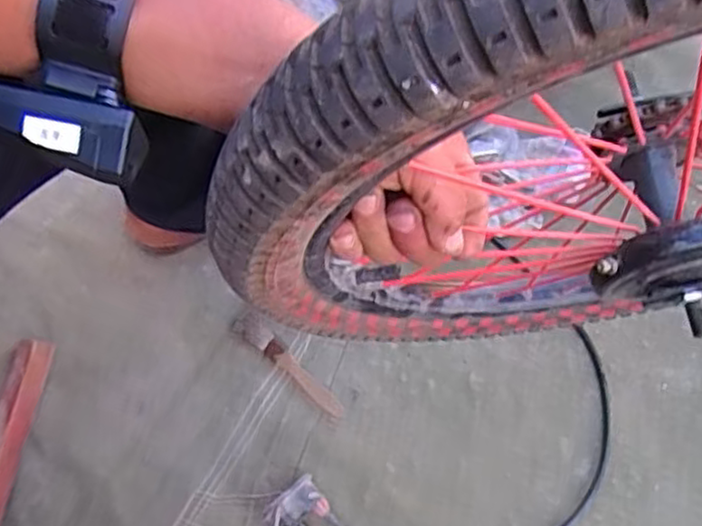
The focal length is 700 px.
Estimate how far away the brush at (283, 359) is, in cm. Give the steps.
Opposite edges: (238, 315), (343, 411)
Actual size across the line of sight ≈ 15.3 cm
Apparent size = √((343 - 238)² + (411 - 315)²) = 142 px
Distance from the camera = focal length × actual size / apparent size = 700 × 15.3 / 142 = 75.4 cm
